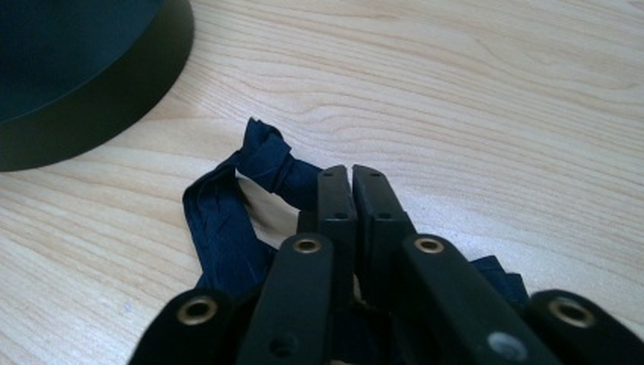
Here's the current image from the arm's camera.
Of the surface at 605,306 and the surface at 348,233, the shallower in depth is the surface at 348,233.
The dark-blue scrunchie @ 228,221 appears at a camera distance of 0.108 m.
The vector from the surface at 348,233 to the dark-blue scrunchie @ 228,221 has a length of 0.047 m.
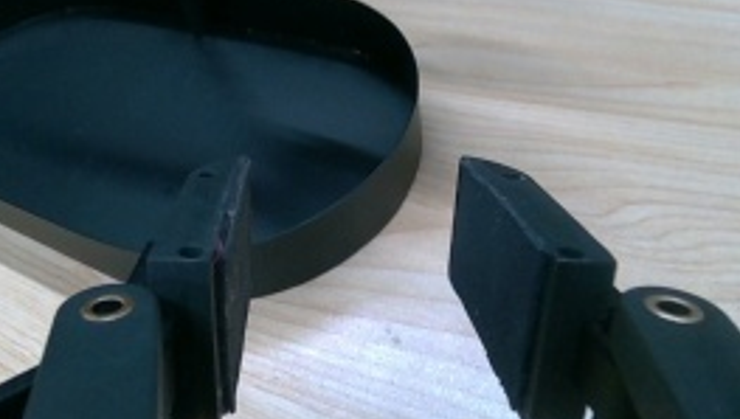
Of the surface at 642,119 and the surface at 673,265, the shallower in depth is the surface at 673,265.
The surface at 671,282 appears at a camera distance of 0.201 m.
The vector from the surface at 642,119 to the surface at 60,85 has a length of 0.276 m.
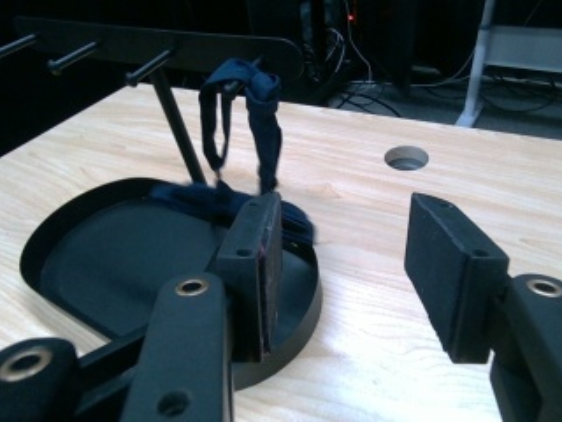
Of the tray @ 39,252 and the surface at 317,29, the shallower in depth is the tray @ 39,252.
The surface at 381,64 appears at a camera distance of 1.789 m.
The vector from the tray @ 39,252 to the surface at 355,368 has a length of 0.321 m.
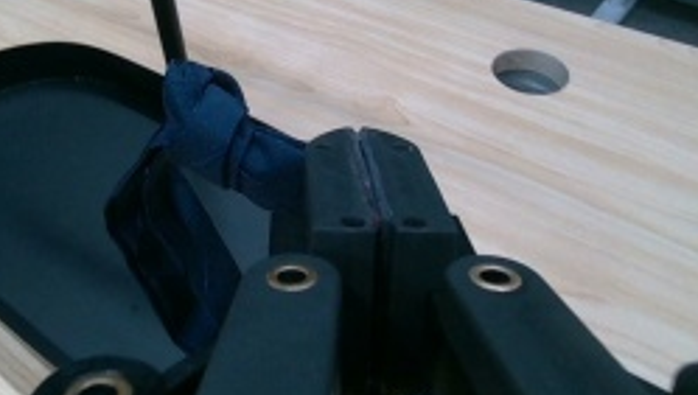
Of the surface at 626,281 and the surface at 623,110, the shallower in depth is the surface at 626,281.
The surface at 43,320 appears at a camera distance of 0.275 m.
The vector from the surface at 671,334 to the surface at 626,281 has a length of 0.030 m.
